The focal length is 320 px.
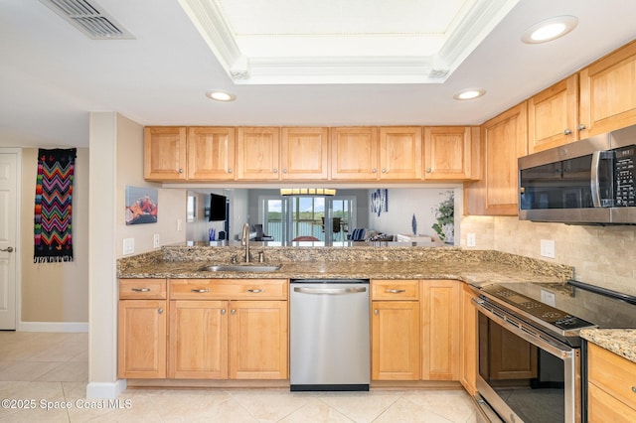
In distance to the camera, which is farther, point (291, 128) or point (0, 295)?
point (0, 295)

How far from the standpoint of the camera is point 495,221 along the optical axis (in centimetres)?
281

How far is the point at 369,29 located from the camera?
5.65 feet

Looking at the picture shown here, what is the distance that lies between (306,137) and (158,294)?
169 centimetres

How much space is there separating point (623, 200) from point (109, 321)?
3.09 m

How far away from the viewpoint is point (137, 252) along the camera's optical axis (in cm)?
258

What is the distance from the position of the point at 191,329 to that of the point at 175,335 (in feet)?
0.42

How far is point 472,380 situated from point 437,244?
121 centimetres

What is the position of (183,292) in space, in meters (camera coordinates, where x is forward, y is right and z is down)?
(2.35, -1.00, 0.60)

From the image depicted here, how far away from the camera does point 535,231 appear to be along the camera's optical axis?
92.2 inches

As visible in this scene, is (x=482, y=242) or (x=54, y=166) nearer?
(x=482, y=242)

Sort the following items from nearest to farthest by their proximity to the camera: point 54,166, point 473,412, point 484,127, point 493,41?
point 493,41 → point 473,412 → point 484,127 → point 54,166

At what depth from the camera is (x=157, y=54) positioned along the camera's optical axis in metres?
1.51

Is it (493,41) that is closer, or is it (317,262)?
(493,41)

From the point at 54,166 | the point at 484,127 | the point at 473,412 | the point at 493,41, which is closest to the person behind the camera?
the point at 493,41

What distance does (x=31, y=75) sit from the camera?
176 cm

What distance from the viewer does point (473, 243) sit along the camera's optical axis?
2855 mm

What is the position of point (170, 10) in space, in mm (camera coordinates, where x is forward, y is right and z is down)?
(1197, -559, -762)

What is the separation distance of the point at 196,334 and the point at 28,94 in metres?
1.96

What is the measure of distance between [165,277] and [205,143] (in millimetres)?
1134

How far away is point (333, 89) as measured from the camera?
1.92 metres

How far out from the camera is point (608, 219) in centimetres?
132

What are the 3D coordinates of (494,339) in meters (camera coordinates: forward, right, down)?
(1.89, 1.06, 0.76)
